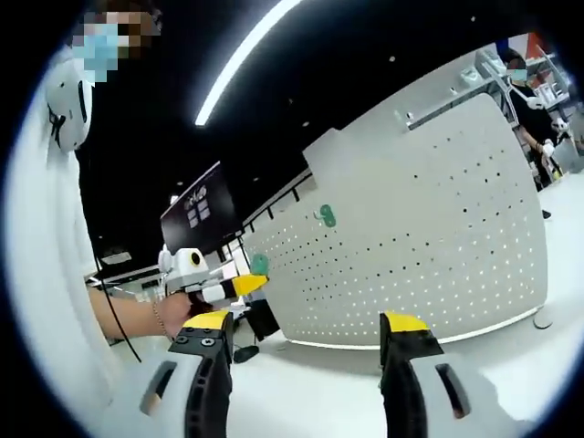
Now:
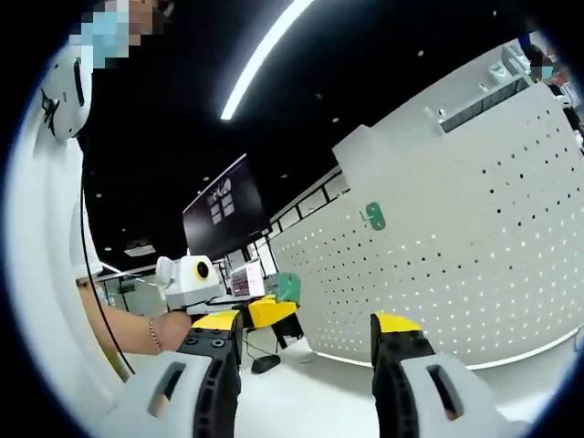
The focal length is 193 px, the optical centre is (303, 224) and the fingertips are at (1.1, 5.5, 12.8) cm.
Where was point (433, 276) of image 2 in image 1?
[396, 272]
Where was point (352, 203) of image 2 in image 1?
[316, 202]
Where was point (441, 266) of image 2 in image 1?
[401, 263]
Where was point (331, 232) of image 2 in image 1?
[299, 230]
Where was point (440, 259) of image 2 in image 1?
[400, 257]
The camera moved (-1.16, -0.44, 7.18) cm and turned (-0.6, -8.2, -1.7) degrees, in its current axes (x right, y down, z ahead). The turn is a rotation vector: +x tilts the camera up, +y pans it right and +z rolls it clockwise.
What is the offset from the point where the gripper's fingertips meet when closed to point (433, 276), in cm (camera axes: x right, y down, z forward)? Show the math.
In image 1: (396, 272)
Lens distortion: too large to triangulate
Depth by eye ≈ 22.5 cm
Right of the camera ≈ 18.8 cm
Down from the camera ≈ 7.6 cm
From the fingertips = (right, down, depth) - fingertips = (18.8, 7.6, 22.5) - (1.1, 5.5, 12.8) = (17.7, 2.1, 9.7) cm
Between the fingers? no
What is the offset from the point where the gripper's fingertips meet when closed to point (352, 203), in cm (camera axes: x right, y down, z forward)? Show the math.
In image 1: (316, 202)
Lens distortion: too large to triangulate
Depth by eye ≈ 31.9 cm
Right of the camera ≈ 8.4 cm
Down from the camera ≈ -3.6 cm
From the fingertips = (right, down, depth) - fingertips = (8.4, -3.6, 31.9) - (1.1, 5.5, 12.8) = (7.3, -9.1, 19.1) cm
Between the fingers? no
